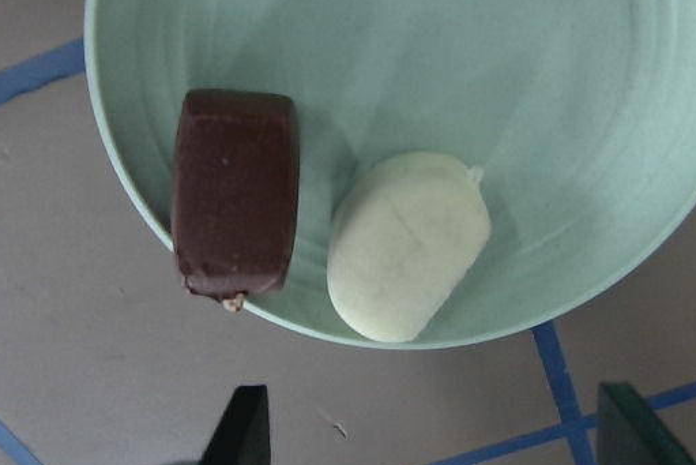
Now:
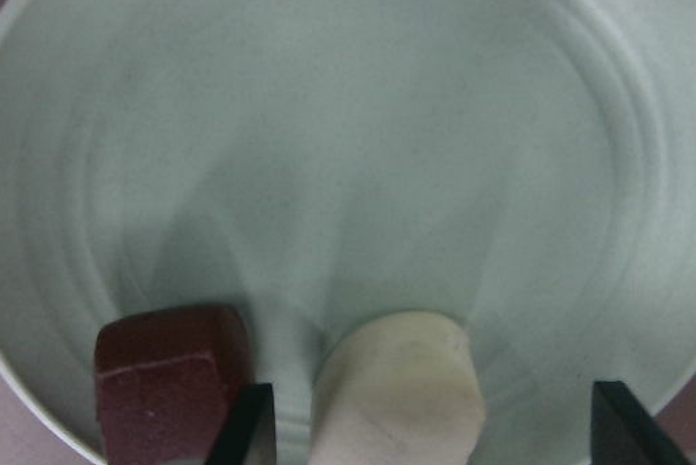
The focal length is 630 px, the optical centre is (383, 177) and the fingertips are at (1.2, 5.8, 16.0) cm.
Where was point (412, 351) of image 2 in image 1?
[439, 172]
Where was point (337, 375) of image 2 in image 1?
[369, 185]
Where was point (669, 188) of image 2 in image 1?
[669, 86]
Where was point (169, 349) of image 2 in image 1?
[251, 112]
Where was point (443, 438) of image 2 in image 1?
[453, 244]
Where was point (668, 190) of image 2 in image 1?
[667, 88]
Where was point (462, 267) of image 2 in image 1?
[487, 123]
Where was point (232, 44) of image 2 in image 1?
out of view
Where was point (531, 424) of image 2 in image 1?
[510, 281]
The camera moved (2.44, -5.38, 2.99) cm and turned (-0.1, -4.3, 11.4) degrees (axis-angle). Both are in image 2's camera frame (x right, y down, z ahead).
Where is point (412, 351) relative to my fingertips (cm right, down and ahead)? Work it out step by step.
Match in image 1: (439, 172)
Lens distortion: small
Corrected for the turn = (439, 172) rotated by (0.1, 4.3, -11.4) degrees = (485, 155)
Parallax in y = 155 - 351 = -196 px
Pixels from centre = 155 - 177 = -22 px
Depth = (focal length · move down - pixels from centre · move ahead) / parallax = (630 · (-5.38) - (-22) · 2.99) / (-196) = (-3389.4 - (-65.78)) / (-196) = -3323.62 / (-196) = 17.0 cm
Right of the camera = (x - centre x) · depth / focal length = (412 - 383) · 17.0 / 630 = 0.8 cm
Down from the camera = (y - centre y) · depth / focal length = (351 - 177) · 17.0 / 630 = 4.7 cm
Offset = (right, down, depth) - fingertips = (0.8, 4.7, 17.0) - (1.2, 5.8, 16.0) = (-0.4, -1.1, 1.0) cm
Between the fingers? maybe
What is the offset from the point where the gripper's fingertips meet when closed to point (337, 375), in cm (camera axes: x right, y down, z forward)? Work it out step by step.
Match in image 1: (369, 185)
Lens distortion: small
Corrected for the turn = (369, 185) rotated by (0.1, 4.3, -11.4) degrees = (418, 182)
Parallax in y = 182 - 375 = -193 px
Pixels from centre = 182 - 177 = 5 px
Depth = (focal length · move down - pixels from centre · move ahead) / parallax = (630 · (-5.38) - 5 · 2.99) / (-193) = (-3389.4 - 14.95) / (-193) = -3404.35 / (-193) = 17.6 cm
Right of the camera = (x - centre x) · depth / focal length = (337 - 383) · 17.6 / 630 = -1.3 cm
Down from the camera = (y - centre y) · depth / focal length = (375 - 177) · 17.6 / 630 = 5.5 cm
Offset = (right, down, depth) - fingertips = (-1.3, 5.5, 17.6) - (1.2, 5.8, 16.0) = (-2.5, -0.3, 1.6) cm
Between the fingers? no
